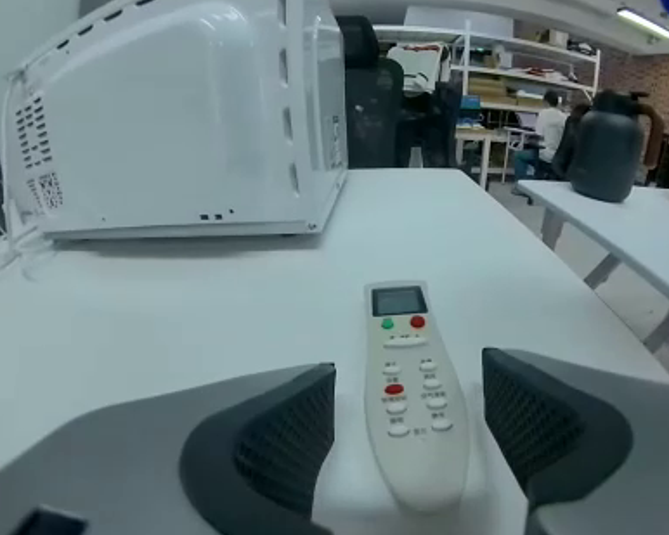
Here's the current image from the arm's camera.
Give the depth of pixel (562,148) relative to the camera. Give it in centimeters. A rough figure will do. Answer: 159 centimeters.
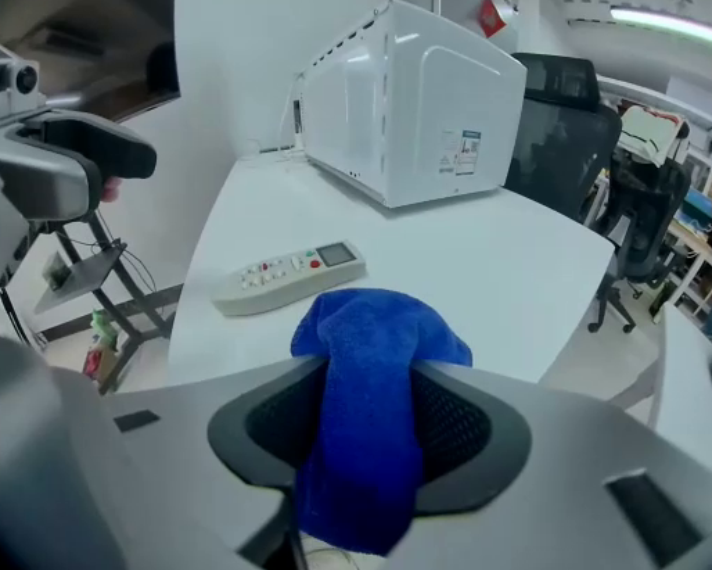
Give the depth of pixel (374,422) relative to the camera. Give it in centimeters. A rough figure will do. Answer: 8 centimeters.
